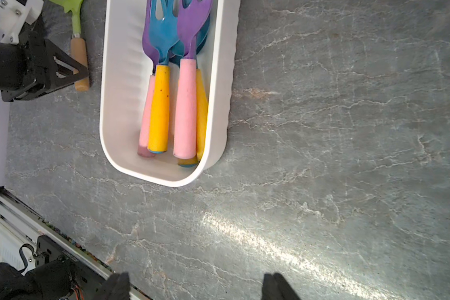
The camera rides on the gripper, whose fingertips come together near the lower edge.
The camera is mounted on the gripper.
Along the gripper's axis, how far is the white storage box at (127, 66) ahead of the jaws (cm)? Roughly 30.1 cm
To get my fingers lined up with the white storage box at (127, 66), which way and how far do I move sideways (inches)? Left: 3.5 in
